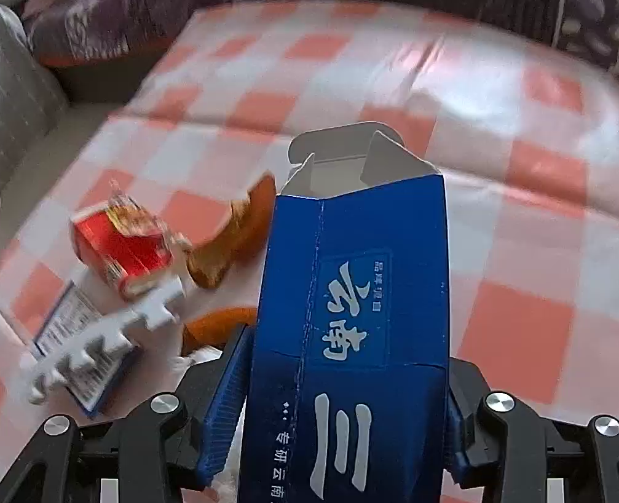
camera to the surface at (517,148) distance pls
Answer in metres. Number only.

0.22

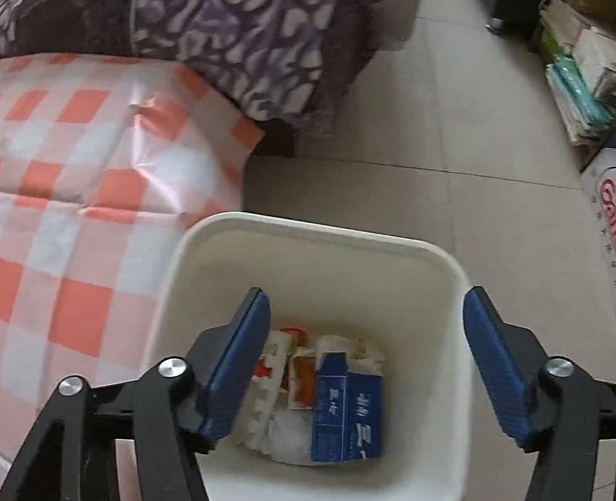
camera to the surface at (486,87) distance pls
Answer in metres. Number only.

0.76

